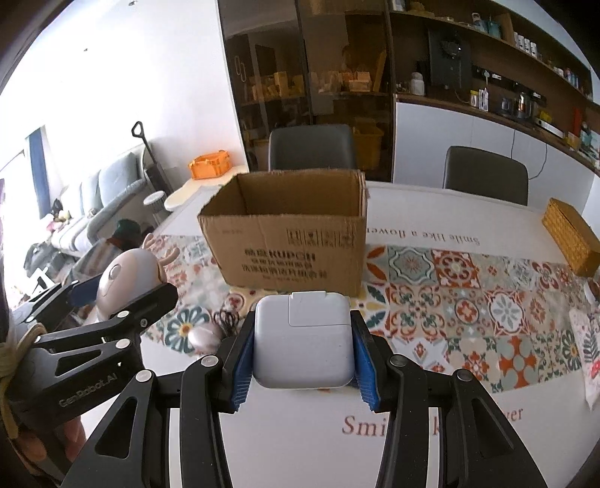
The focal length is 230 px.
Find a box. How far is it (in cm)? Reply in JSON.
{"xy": [289, 240], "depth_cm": 28.7}
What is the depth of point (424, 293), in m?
0.341
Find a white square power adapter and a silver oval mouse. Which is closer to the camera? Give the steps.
White square power adapter: at (304, 341), depth ≈ 8.8 cm
Silver oval mouse: at (204, 335), depth ≈ 29.8 cm
Compare the depths: 8.8 < 29.8
Answer: white square power adapter
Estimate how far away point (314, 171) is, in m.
0.363
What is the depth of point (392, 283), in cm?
36.6
